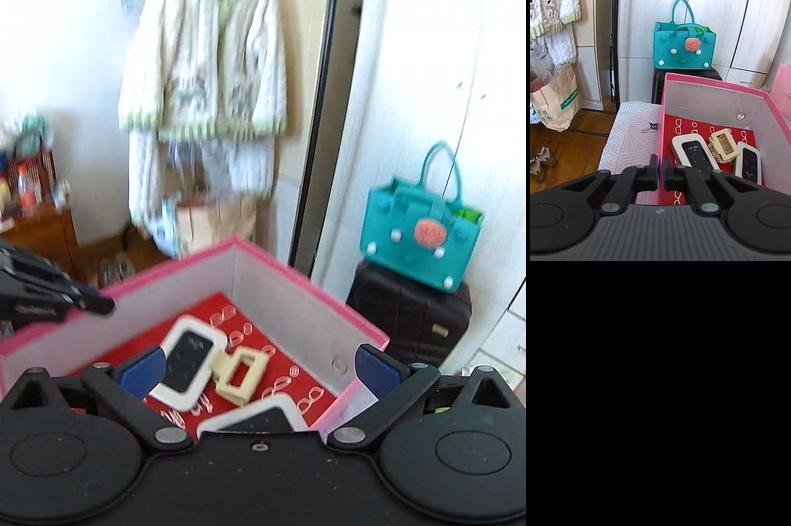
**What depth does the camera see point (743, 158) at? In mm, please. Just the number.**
272

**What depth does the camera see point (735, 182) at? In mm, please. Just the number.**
79

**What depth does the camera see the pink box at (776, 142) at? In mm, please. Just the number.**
243

